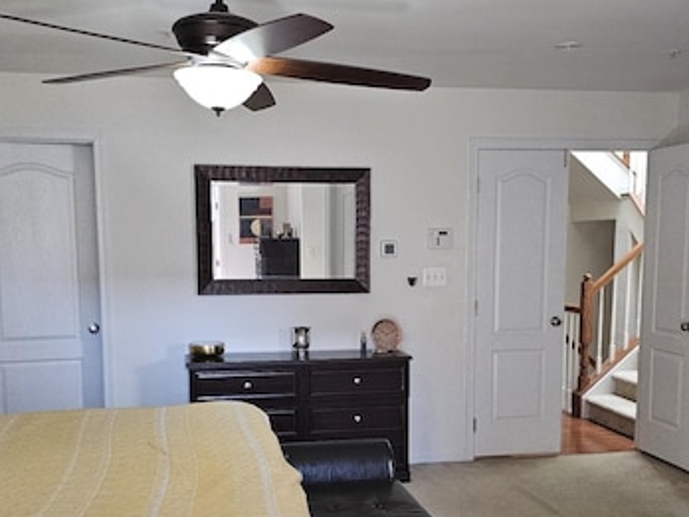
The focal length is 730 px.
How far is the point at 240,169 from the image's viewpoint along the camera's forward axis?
4541 mm

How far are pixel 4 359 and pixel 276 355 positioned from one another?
1.64 meters

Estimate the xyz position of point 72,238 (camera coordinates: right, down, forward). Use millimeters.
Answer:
(-1664, -113, 4471)

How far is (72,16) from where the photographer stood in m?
3.30

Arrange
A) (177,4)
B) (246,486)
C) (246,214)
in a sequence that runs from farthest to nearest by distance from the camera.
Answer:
1. (246,214)
2. (177,4)
3. (246,486)

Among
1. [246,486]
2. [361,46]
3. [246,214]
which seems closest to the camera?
[246,486]

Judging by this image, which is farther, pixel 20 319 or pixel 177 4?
pixel 20 319

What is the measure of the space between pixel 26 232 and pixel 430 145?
8.41 ft

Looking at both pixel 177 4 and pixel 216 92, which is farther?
pixel 177 4

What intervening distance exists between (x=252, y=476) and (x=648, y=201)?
150 inches

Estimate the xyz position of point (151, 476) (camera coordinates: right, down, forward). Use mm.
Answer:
(-588, 664, 2162)

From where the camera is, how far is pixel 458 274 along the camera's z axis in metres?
4.84

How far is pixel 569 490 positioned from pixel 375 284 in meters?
1.73

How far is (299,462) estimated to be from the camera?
9.29ft

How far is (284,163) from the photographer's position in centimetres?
461

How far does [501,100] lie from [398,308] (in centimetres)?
151

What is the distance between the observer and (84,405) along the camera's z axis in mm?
4474

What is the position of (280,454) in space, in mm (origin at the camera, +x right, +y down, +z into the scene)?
(-222, 675, 2450)

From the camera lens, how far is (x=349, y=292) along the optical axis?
15.3ft

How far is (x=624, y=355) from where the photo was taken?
6.23m

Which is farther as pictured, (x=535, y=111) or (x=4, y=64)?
(x=535, y=111)

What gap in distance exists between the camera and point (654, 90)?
16.2 feet

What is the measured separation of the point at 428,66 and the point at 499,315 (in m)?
1.74
